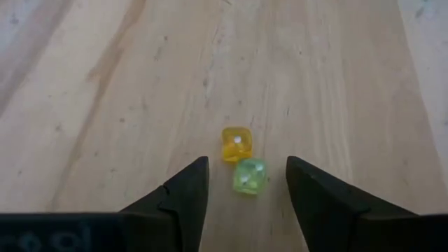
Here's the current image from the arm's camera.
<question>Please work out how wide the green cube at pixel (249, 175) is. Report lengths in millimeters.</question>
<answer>Around 15 mm across.</answer>
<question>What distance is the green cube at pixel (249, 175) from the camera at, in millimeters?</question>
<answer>Its depth is about 104 mm.</answer>
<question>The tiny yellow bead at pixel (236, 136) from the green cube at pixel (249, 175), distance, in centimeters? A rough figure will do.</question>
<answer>That's roughly 2 cm.</answer>
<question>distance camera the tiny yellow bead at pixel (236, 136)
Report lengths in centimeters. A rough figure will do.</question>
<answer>11 cm, roughly.</answer>
